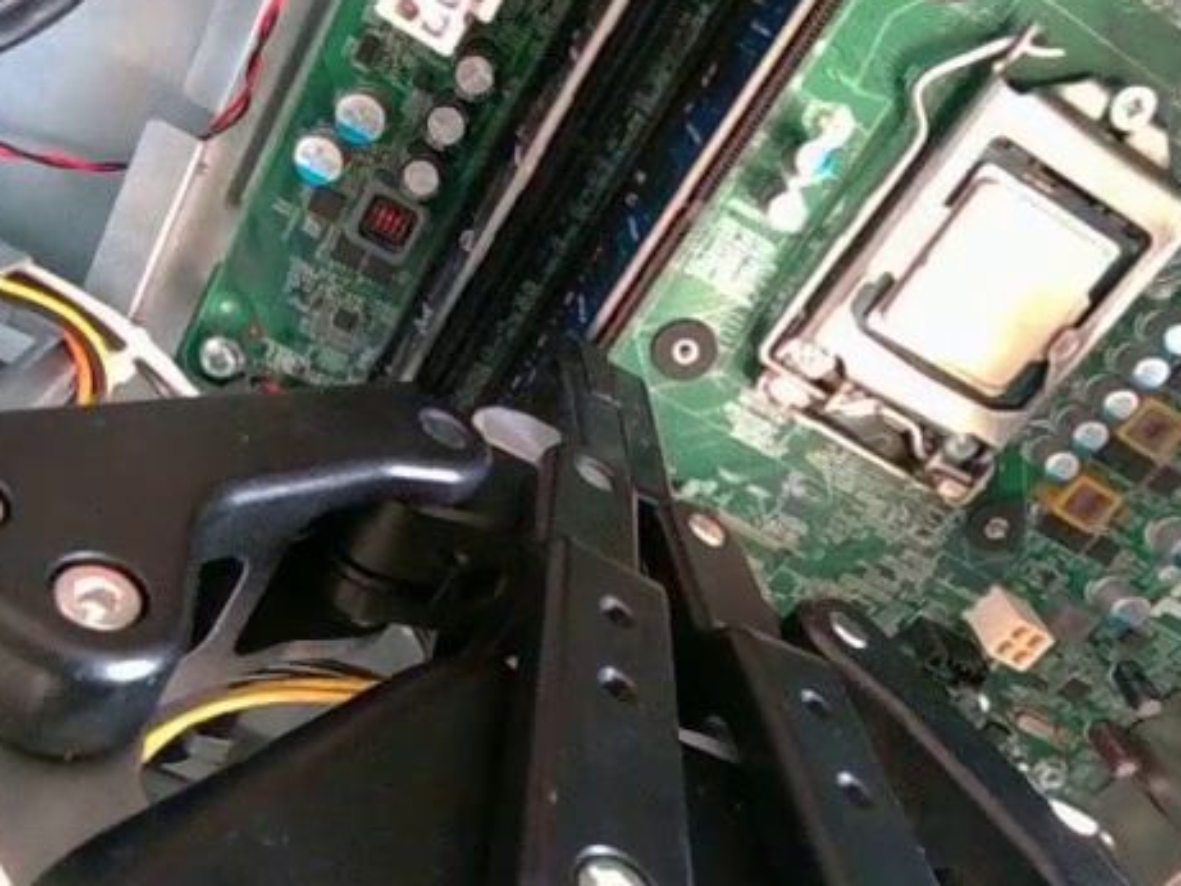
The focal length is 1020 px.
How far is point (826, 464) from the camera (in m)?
0.198
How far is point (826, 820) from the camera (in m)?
0.080
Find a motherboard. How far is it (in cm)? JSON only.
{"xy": [972, 316], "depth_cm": 17.7}
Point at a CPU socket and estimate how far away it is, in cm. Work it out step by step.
Position in the image: (1008, 239)
Opposite edges: (844, 439), (1105, 120)
Size in pixels = √((1105 - 844)² + (439 - 120)²) = 412 px
Physical size ≈ 6.8 cm
Depth = focal length × physical size / size in pixels = 1020 × 6.8 / 412 = 16.8 cm
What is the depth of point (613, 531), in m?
0.113
